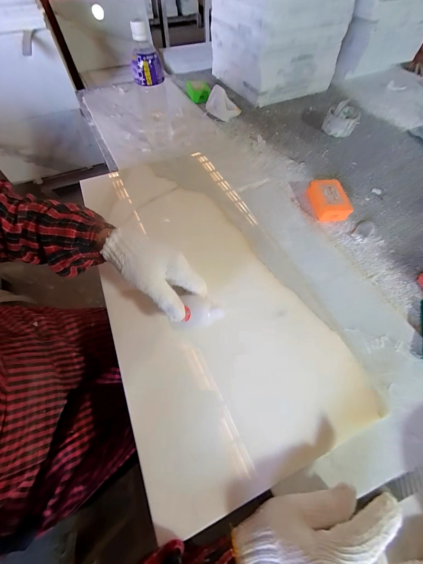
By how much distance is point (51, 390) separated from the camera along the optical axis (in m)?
0.327

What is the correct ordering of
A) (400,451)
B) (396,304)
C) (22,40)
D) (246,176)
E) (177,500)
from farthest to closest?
(22,40), (246,176), (396,304), (400,451), (177,500)

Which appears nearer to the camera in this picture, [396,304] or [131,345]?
[131,345]

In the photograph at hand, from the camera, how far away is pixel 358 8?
58.0 centimetres

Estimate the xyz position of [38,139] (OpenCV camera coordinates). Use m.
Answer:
(-1.124, -0.928, 1.392)

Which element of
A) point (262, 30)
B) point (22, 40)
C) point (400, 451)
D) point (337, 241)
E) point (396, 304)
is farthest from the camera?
point (22, 40)

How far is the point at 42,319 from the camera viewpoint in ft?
1.248

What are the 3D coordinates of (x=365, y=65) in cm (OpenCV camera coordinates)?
(49.8, -70.1, 69.3)

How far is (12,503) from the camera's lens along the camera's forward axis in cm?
26.1

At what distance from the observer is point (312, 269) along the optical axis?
381 millimetres

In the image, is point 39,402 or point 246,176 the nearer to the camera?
point 39,402

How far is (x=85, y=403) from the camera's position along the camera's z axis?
33.8 centimetres

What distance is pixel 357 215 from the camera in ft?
1.487

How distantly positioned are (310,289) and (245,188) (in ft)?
0.884

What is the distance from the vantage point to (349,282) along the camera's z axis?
0.375 m

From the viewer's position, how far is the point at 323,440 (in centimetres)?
25.5

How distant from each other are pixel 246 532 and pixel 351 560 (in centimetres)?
9.4

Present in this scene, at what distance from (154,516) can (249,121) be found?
84.4cm

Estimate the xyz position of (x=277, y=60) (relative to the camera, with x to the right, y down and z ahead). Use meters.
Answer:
(0.184, -0.618, 0.598)

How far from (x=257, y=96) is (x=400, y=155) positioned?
43.9 cm

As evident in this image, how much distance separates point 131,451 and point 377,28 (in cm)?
123.1

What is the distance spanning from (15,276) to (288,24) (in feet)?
5.302

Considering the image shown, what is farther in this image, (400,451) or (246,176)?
(246,176)
